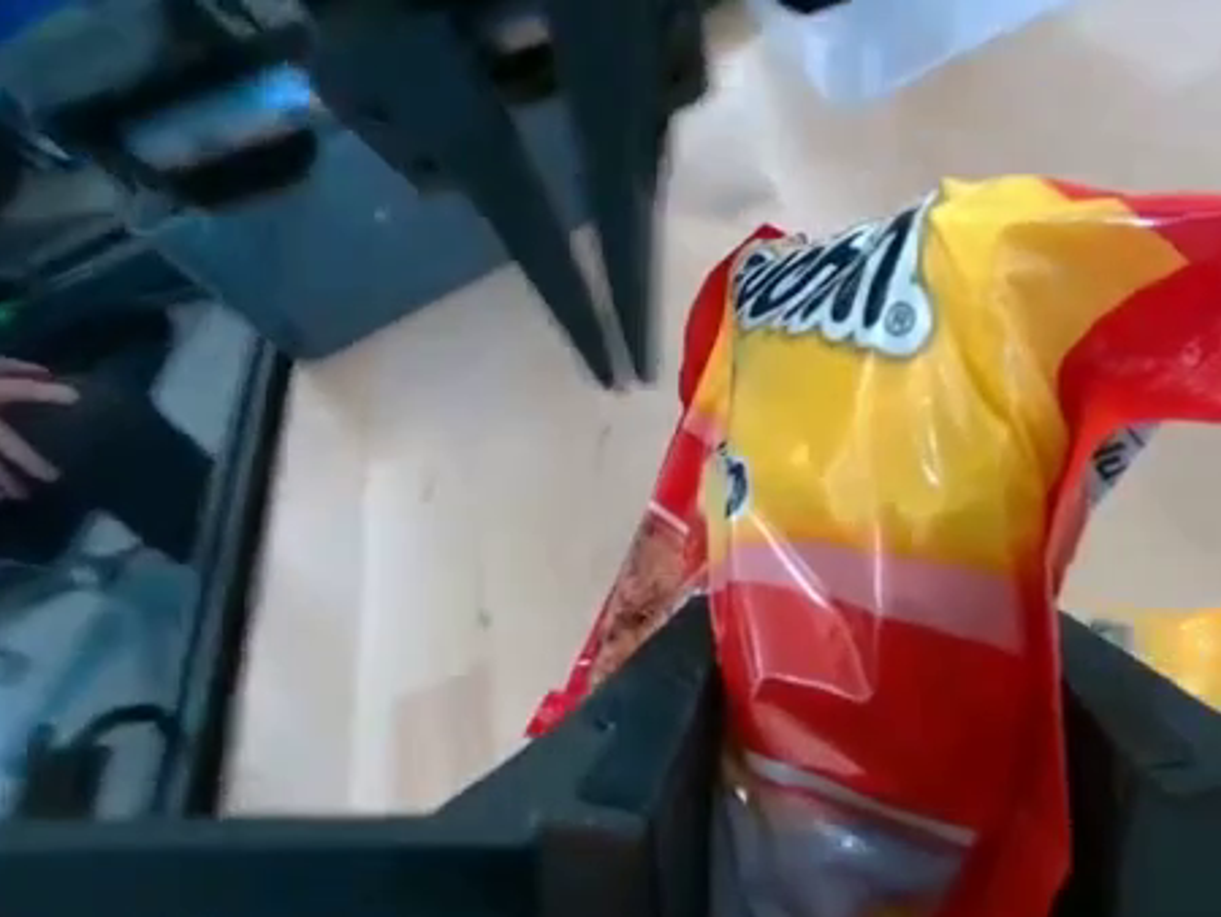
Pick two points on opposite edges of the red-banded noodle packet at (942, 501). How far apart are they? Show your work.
Real size: about 6.8 cm
Opposite edges: (733, 855), (1125, 195)
Size in the image = sqrt((1125 - 733)^2 + (855 - 195)^2) = 768 px
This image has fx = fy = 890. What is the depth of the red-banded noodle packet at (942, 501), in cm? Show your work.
Depth = focal length * real size / size in the image = 890 * 6.8 / 768 = 7.9 cm
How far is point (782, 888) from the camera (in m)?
0.08
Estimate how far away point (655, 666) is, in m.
0.08
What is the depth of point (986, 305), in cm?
7.5
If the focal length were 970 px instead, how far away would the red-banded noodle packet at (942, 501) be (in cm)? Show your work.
Depth = focal length * real size / size in the image = 970 * 6.8 / 768 = 8.6 cm
